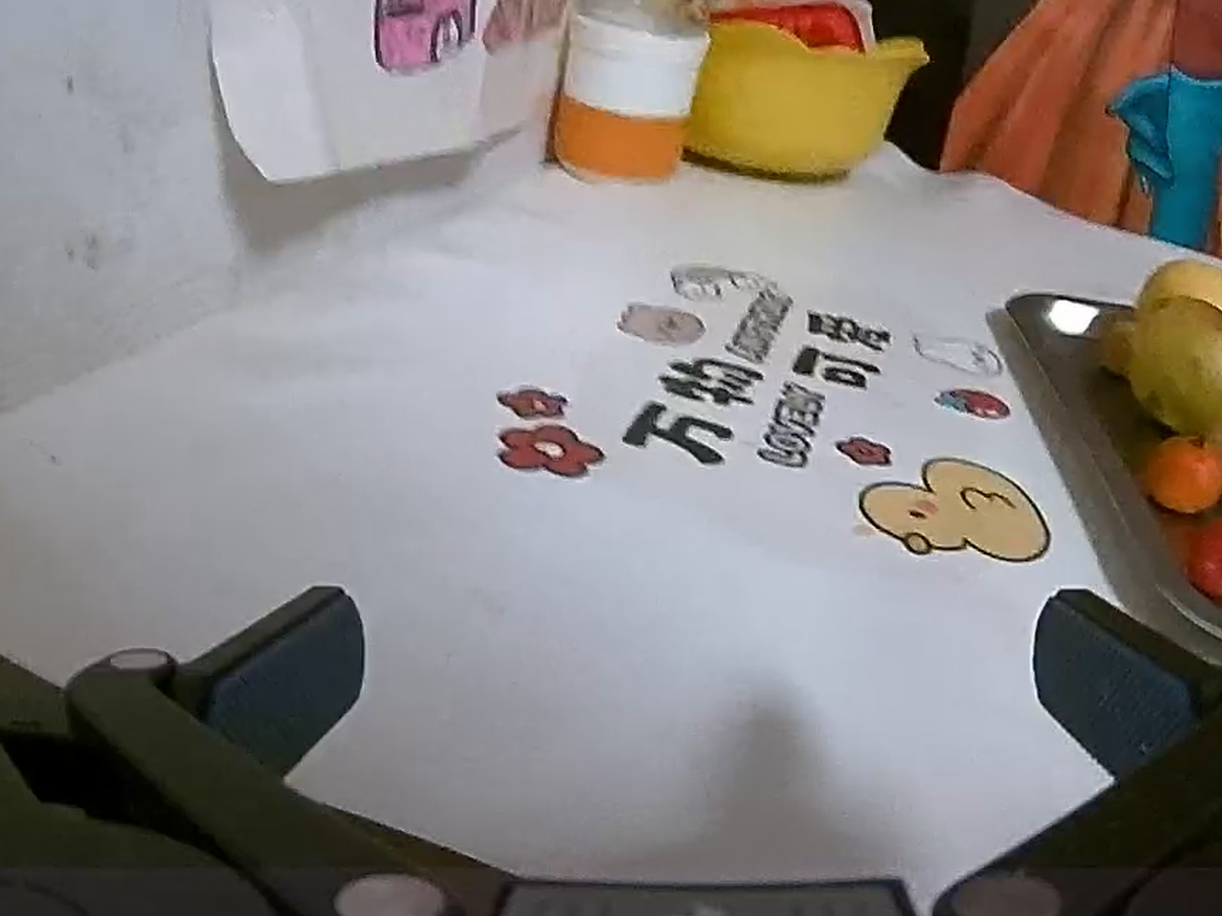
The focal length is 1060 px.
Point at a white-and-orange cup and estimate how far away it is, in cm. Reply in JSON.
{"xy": [637, 53], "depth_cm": 58.1}
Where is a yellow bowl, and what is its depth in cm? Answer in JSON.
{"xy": [778, 104], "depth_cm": 65.5}
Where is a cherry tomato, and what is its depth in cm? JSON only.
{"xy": [1221, 552], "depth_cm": 28.2}
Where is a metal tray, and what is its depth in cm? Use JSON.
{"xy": [1110, 450], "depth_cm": 34.8}
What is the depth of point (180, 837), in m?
0.07
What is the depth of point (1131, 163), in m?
1.02
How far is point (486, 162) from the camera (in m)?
0.53
